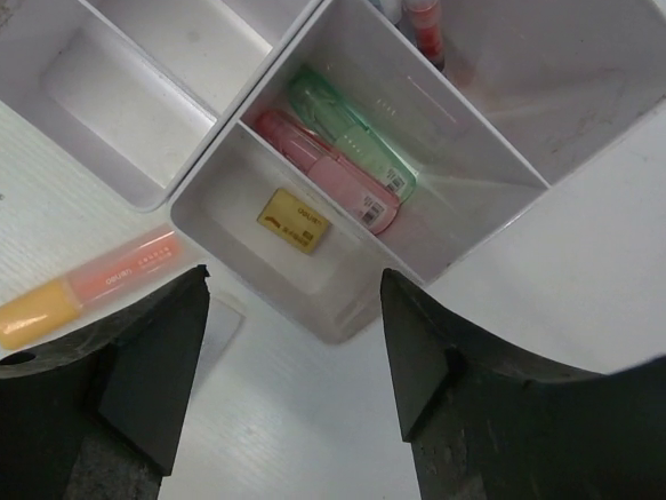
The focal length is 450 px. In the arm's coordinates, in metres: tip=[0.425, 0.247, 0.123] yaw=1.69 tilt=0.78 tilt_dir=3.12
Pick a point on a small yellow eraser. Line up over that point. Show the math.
Small yellow eraser: at (286, 216)
Spot straight below the gripper: (275, 238)
Offset right in the image ~ 0.006 m
Offset up in the image ~ 0.012 m
Image right, in the arm's axes = (cos(yaw), sin(yaw)) = (cos(1.69), sin(1.69)) = (-0.119, 0.993)
Image up, in the arm's axes = (-sin(yaw), cos(yaw)) = (-0.993, -0.119)
Move = offset right * image right + offset up * image up = 0.006 * (-0.119, 0.993) + 0.012 * (-0.993, -0.119) = (-0.013, 0.005) m
Target = tip + move = (0.425, 0.247) + (-0.013, 0.005) = (0.412, 0.252) m
Distance to move = sqrt((-0.013)**2 + 0.005**2) = 0.014 m
Already lined up (within 0.02 m)? 0.014 < 0.02, so yes
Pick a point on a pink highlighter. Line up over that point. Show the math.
Pink highlighter: at (344, 182)
Spot straight below the gripper: (275, 238)
Offset right in the image ~ 0.034 m
Offset up in the image ~ 0.031 m
Image right, in the arm's axes = (cos(yaw), sin(yaw)) = (cos(1.69), sin(1.69)) = (-0.119, 0.993)
Image up, in the arm's axes = (-sin(yaw), cos(yaw)) = (-0.993, -0.119)
Move = offset right * image right + offset up * image up = 0.034 * (-0.119, 0.993) + 0.031 * (-0.993, -0.119) = (-0.035, 0.030) m
Target = tip + move = (0.425, 0.247) + (-0.035, 0.030) = (0.390, 0.277) m
Distance to move = sqrt((-0.035)**2 + 0.030**2) = 0.046 m
Already lined up (within 0.02 m)? 0.046 >= 0.02, so no
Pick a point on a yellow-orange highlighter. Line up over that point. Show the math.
Yellow-orange highlighter: at (93, 285)
Spot straight below the gripper: (275, 238)
Offset right in the image ~ -0.093 m
Offset up in the image ~ -0.021 m
Image right, in the arm's axes = (cos(yaw), sin(yaw)) = (cos(1.69), sin(1.69)) = (-0.119, 0.993)
Image up, in the arm's axes = (-sin(yaw), cos(yaw)) = (-0.993, -0.119)
Move = offset right * image right + offset up * image up = -0.093 * (-0.119, 0.993) + (-0.021) * (-0.993, -0.119) = (0.032, -0.090) m
Target = tip + move = (0.425, 0.247) + (0.032, -0.090) = (0.457, 0.157) m
Distance to move = sqrt(0.032**2 + (-0.090)**2) = 0.096 m
Already lined up (within 0.02 m)? 0.096 >= 0.02, so no
